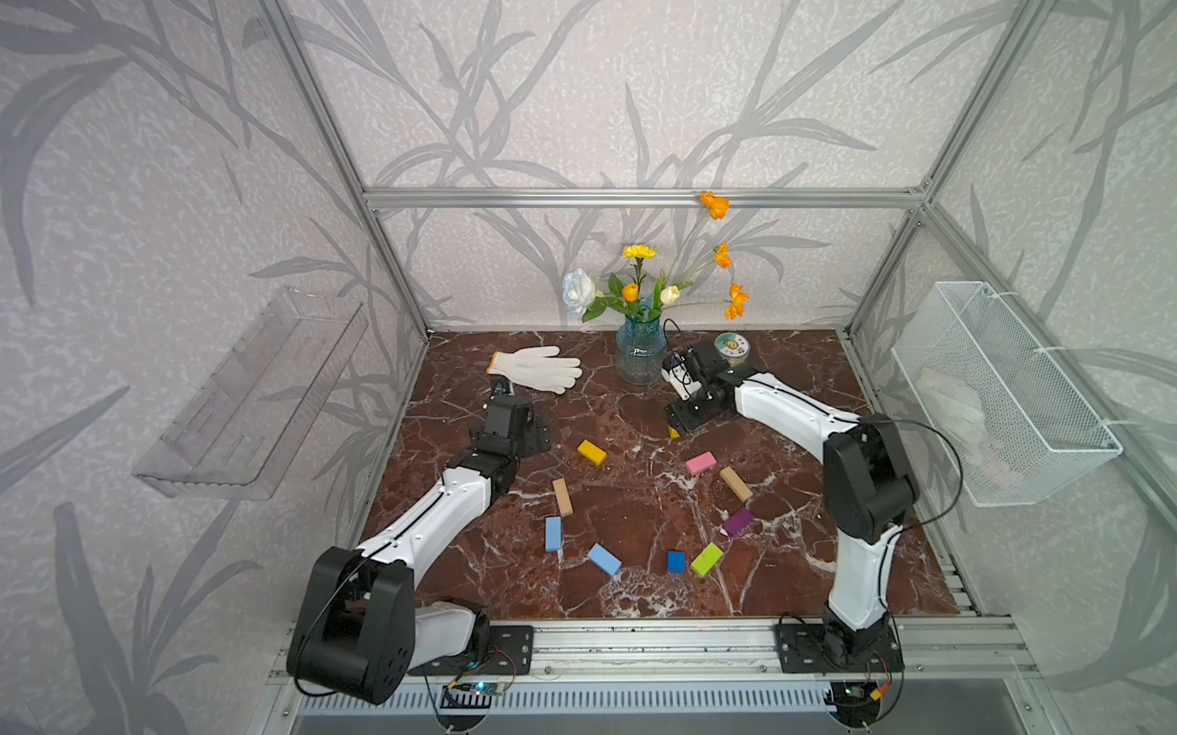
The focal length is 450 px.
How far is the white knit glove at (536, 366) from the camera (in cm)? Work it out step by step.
Physical size ≈ 23.7 cm
Endpoints: (493, 354), (580, 377)
Apparent size = sqrt((580 - 493)^2 + (377 - 354)^2) = 90 px
Depth = focal length * physical size / apparent size = 450 * 23.7 / 90 = 118.5 cm
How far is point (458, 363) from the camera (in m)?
1.164
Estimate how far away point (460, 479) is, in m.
0.583
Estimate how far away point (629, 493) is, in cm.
93.6
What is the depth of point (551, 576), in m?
0.834
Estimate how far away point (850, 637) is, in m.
0.646
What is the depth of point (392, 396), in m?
1.127
